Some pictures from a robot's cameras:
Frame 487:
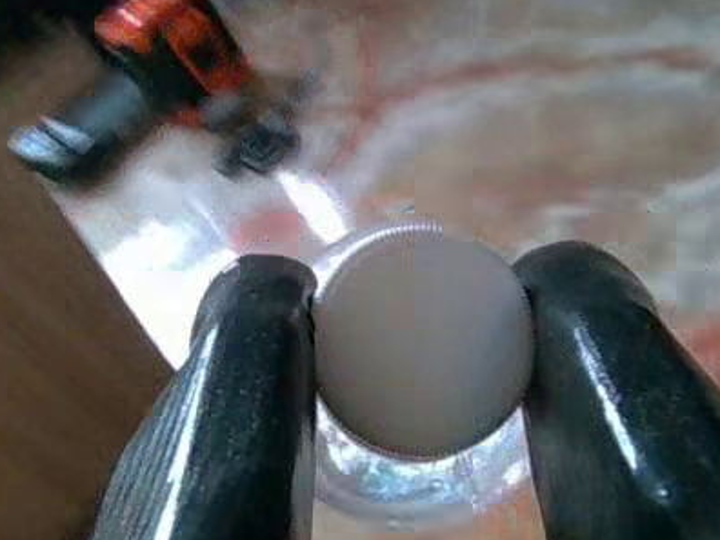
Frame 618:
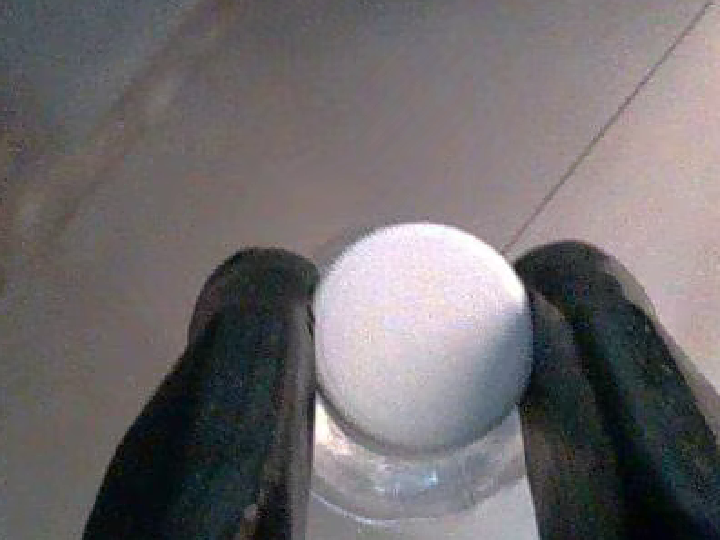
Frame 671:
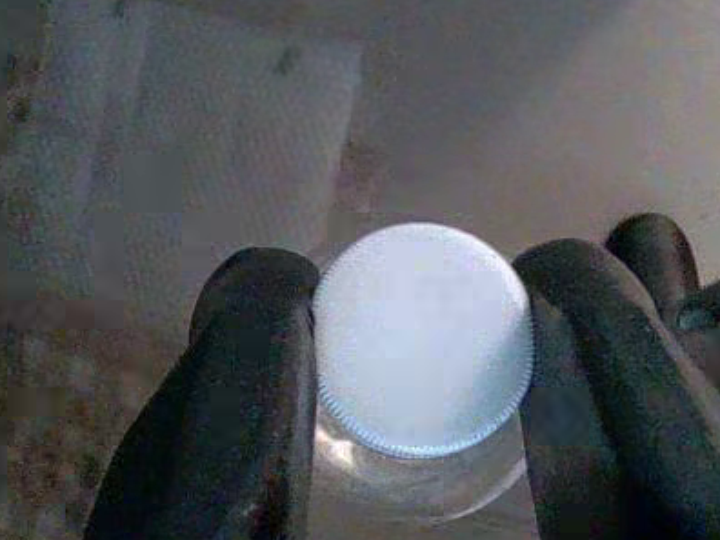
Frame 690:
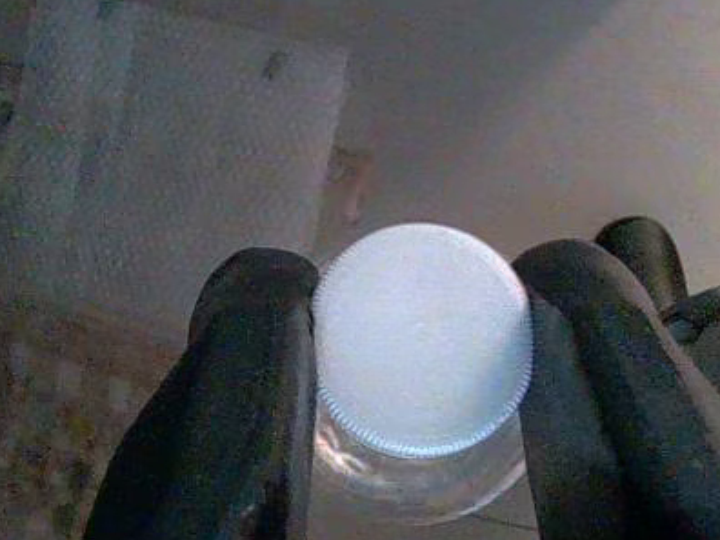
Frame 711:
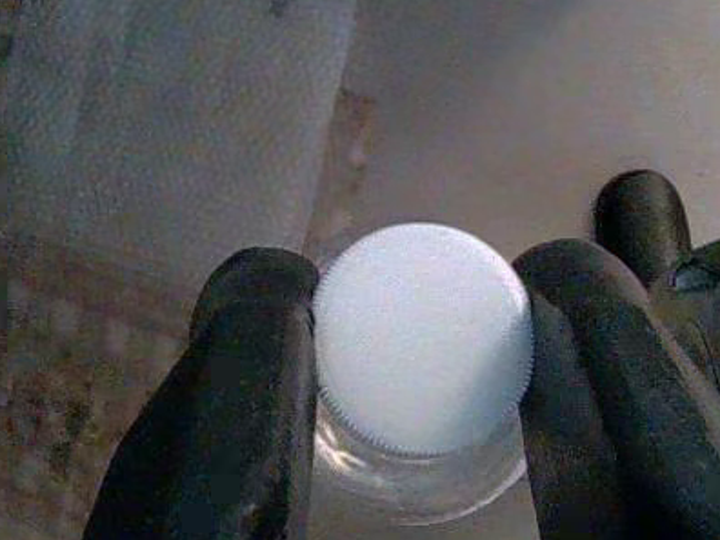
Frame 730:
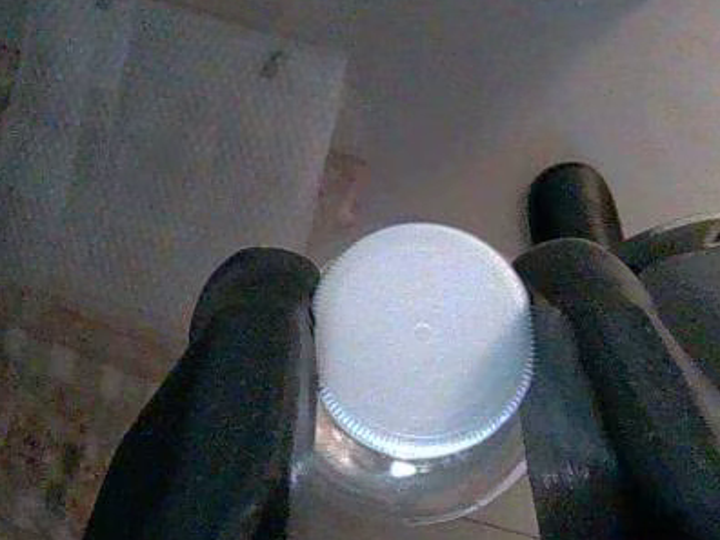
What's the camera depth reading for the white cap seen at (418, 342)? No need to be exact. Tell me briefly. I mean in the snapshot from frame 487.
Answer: Around 9 cm.
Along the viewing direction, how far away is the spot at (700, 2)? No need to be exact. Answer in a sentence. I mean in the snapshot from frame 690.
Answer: It's about 57 cm away.
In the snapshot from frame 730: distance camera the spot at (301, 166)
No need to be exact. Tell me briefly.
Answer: Roughly 63 cm.
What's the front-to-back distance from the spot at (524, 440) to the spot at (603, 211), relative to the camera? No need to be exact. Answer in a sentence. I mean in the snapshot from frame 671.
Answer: It's 51 cm deeper.
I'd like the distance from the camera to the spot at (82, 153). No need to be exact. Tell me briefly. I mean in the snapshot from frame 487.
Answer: 61 cm, roughly.
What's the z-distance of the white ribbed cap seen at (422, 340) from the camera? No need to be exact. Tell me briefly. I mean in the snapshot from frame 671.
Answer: Roughly 9 cm.
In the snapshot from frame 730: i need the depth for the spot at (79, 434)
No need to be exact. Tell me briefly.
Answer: Around 72 cm.
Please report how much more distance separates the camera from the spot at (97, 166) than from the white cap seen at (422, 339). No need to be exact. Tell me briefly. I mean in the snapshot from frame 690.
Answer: by 57 cm
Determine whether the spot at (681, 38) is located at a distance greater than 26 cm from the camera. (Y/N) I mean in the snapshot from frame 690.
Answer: Y
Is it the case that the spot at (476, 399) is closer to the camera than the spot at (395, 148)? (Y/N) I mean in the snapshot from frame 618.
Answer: Y
